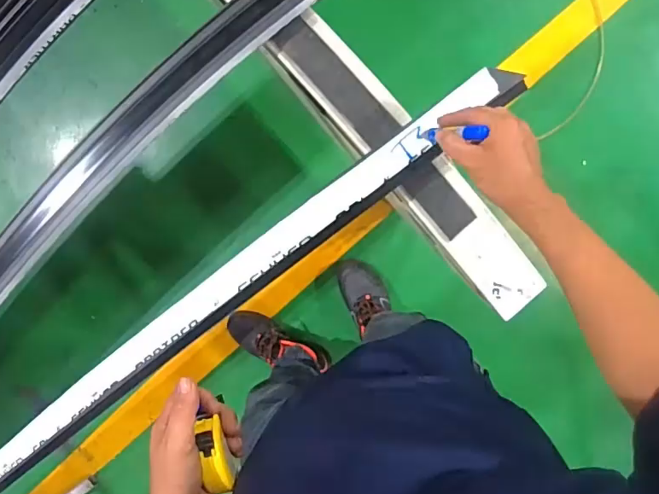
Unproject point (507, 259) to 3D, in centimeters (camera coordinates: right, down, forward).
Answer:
(25.6, 1.8, 73.2)

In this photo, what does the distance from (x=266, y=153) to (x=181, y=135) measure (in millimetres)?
255

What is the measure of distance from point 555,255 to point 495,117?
0.16 meters

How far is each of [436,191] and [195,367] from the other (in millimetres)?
1075

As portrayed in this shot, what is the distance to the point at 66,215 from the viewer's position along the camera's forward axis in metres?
0.72

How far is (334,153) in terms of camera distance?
1485 mm

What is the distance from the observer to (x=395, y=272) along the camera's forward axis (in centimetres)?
153.7

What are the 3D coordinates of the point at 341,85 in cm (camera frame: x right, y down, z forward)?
(1.6, -22.7, 71.6)

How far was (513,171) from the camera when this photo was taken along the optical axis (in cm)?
48.6

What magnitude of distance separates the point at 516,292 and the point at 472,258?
3.36 inches

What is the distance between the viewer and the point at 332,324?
5.014ft

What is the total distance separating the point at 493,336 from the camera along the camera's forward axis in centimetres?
147.9

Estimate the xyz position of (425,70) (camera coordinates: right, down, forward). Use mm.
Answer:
(270, -501, 1422)

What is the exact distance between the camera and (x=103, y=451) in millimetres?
1609

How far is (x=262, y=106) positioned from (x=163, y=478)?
119.6cm

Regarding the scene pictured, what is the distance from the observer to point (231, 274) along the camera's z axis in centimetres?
66.7

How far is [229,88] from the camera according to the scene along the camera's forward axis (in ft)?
4.71

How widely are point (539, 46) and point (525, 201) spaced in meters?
1.19
